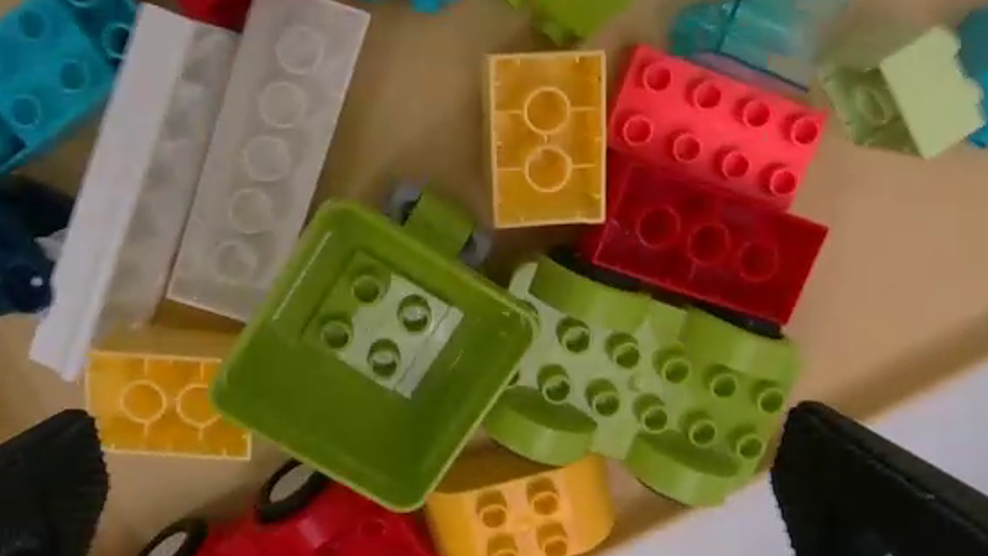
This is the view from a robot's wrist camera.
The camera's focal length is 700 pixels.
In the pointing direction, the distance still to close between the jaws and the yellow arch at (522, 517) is 0.08 m.
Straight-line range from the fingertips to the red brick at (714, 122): 0.15 m.
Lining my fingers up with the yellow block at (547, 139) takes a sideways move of 0.03 m to the right.
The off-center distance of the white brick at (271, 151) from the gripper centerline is 0.05 m to the left.
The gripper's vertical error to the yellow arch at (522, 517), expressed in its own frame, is 0.12 m down.
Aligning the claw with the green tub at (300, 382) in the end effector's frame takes 0.04 m to the left and 0.05 m down.
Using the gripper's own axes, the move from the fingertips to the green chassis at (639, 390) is 0.06 m to the right, 0.07 m down and 0.09 m forward.
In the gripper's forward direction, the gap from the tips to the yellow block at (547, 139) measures 0.11 m.
